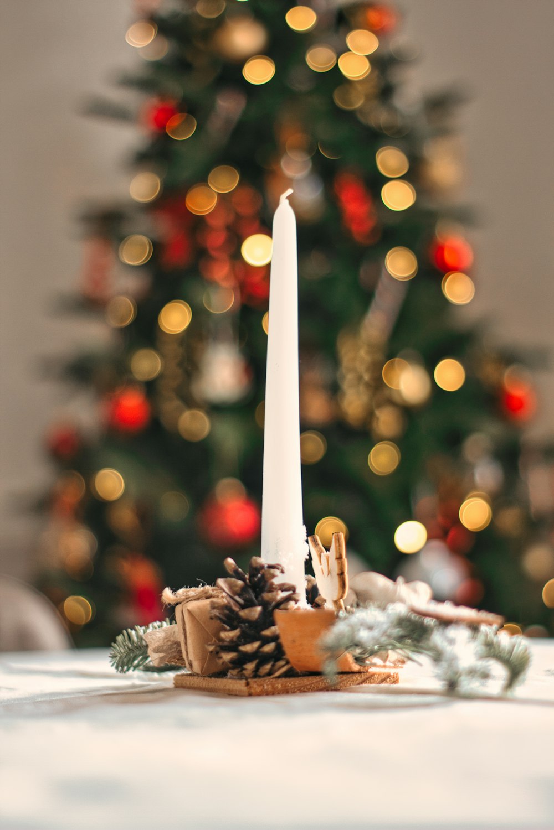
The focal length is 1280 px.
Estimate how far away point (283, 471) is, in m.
0.74
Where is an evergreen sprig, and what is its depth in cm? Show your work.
Position in the image: (429, 640)
Edge pixels: (331, 630), (528, 662)
Size in pixels = sqrt((528 - 331)^2 + (662 - 630)^2) = 200 px
Physical size: about 10.0 cm
Depth = focal length * physical size / size in pixels = 1280 * 10.0 / 200 = 64.0 cm
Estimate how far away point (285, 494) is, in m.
0.74
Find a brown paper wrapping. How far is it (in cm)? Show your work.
Position in the image: (198, 637)
Edge pixels: (192, 601), (205, 675)
Size in pixels = sqrt((205 - 192)^2 + (675 - 601)^2) = 75 px
Physical size: about 4.2 cm
Depth = focal length * physical size / size in pixels = 1280 * 4.2 / 75 = 71.7 cm
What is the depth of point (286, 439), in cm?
74.1
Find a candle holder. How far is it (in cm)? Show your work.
Position in the image: (316, 637)
Edge pixels: (121, 634), (522, 637)
Size in pixels = sqrt((522 - 121)^2 + (637 - 634)^2) = 401 px
Physical size: about 21.7 cm
Depth = focal length * physical size / size in pixels = 1280 * 21.7 / 401 = 69.3 cm
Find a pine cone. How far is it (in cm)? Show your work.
Position in the image: (252, 619)
Edge pixels: (252, 556), (252, 677)
Size in pixels = 677 - 556 = 121 px
Physical size: about 6.5 cm
Depth = focal length * physical size / size in pixels = 1280 * 6.5 / 121 = 68.8 cm
